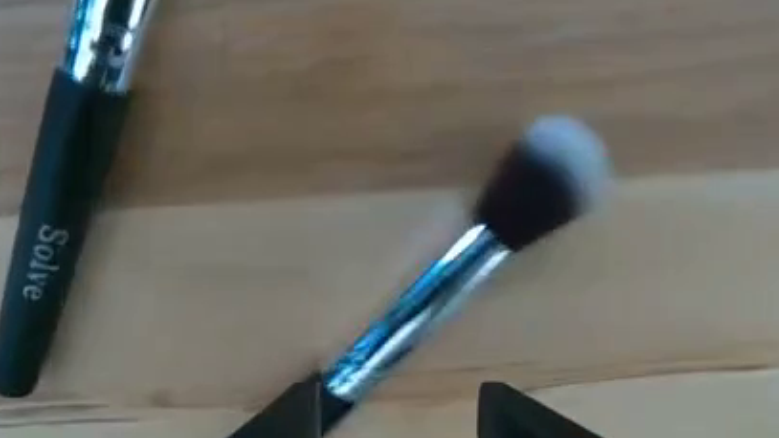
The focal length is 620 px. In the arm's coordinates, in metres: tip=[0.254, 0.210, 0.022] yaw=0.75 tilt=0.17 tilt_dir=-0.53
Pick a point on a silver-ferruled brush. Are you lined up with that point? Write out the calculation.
Silver-ferruled brush: pixel (492, 222)
Where the gripper would land: (390, 308)
Offset right in the image ≈ 0.021 m
Offset up in the image ≈ 0.020 m
Image right, in the arm's axes = (cos(yaw), sin(yaw)) = (cos(0.75), sin(0.75)) = (0.732, 0.682)
Image up, in the arm's axes = (-sin(yaw), cos(yaw)) = (-0.682, 0.732)
Move = offset right × image right + offset up × image up = 0.021 × (0.732, 0.682) + 0.020 × (-0.682, 0.732) = (0.002, 0.029) m
New position = tip + move = (0.254, 0.210) + (0.002, 0.029) = (0.256, 0.239) m
Length of the move = √(0.002² + 0.029²) = 0.029 m
Lined up (within 0.02 m)? 0.029 ≥ 0.02, so no
